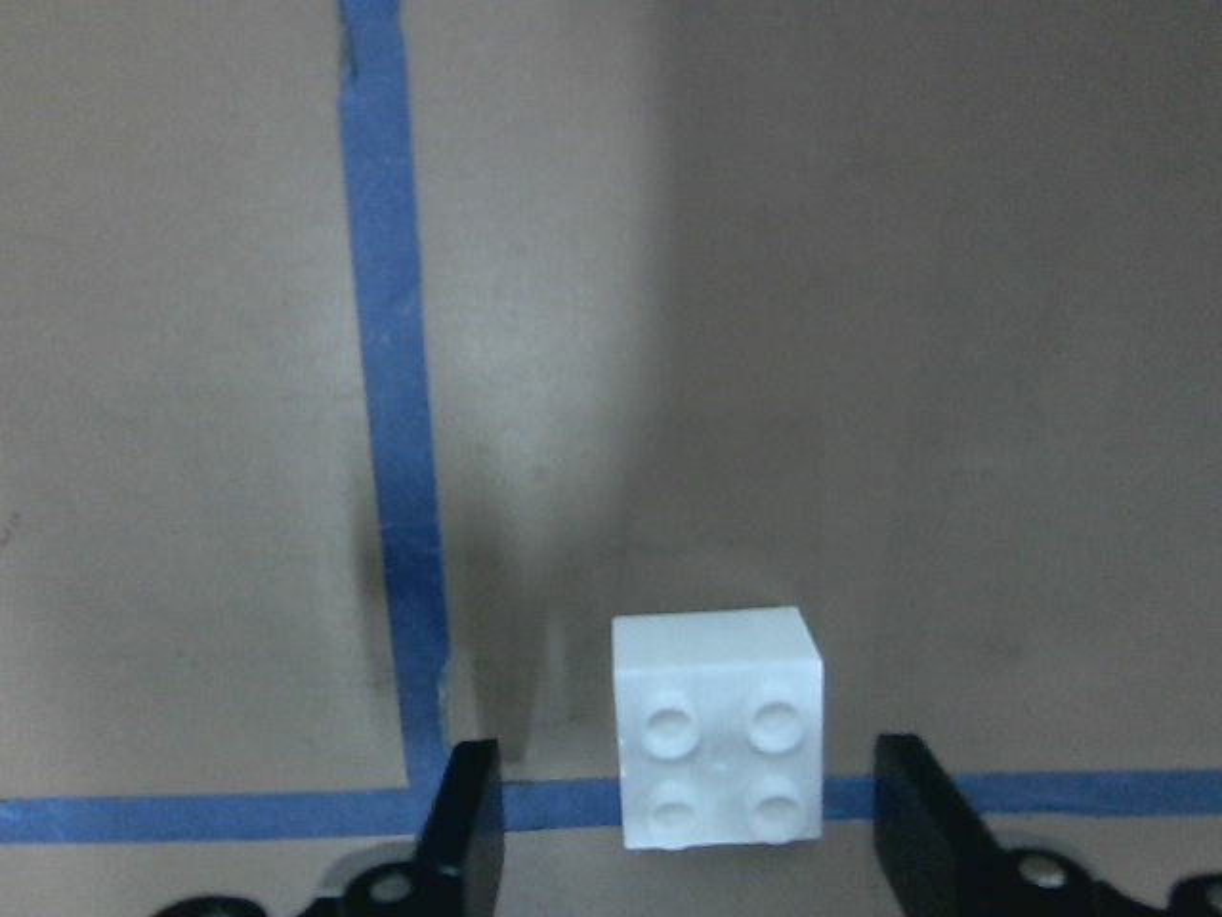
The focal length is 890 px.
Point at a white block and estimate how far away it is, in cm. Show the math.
Location: (718, 688)
Edge pixels: (715, 611), (727, 844)
Size in pixels = √((727 − 715)² + (844 − 611)²) = 233 px
Physical size ≈ 3.6 cm
Depth = focal length × physical size / size in pixels = 890 × 3.6 / 233 = 13.8 cm
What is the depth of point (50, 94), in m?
0.129
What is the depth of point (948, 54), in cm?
12.8
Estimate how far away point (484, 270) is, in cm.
13.7
